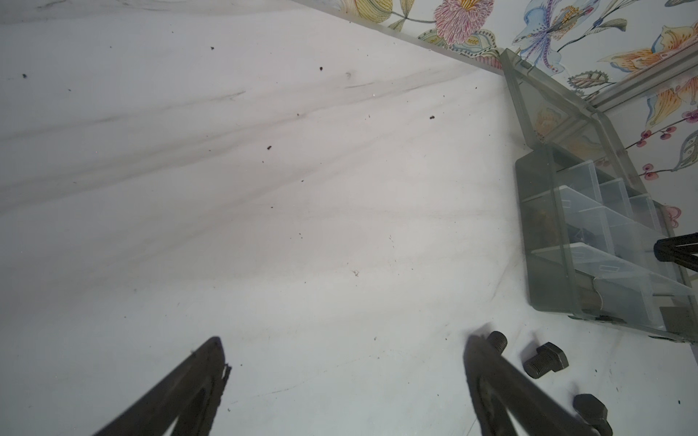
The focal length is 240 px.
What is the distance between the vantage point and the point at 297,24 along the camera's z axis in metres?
0.262

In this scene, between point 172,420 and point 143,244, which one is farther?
point 143,244

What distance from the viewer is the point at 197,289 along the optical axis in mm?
164

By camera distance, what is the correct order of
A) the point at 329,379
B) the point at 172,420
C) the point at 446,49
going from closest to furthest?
the point at 172,420 < the point at 329,379 < the point at 446,49

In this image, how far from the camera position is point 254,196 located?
0.196m

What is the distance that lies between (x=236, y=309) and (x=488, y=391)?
153mm

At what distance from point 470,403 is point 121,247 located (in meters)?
0.299

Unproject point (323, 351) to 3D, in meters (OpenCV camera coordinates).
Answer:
(-0.017, 0.099, 0.185)

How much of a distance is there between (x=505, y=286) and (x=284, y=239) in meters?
0.252

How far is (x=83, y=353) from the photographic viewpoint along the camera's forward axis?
136 mm

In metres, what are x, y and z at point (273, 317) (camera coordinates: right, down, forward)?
(-0.052, 0.072, 0.178)

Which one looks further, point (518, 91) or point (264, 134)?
point (518, 91)

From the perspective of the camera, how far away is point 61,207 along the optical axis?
0.149m

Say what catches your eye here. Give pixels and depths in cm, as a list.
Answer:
- screws (546,359): 25.0 cm

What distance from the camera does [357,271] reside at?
0.698 feet

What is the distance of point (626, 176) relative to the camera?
0.442 metres

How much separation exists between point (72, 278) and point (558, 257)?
1.344 feet

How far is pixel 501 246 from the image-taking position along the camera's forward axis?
0.294 m
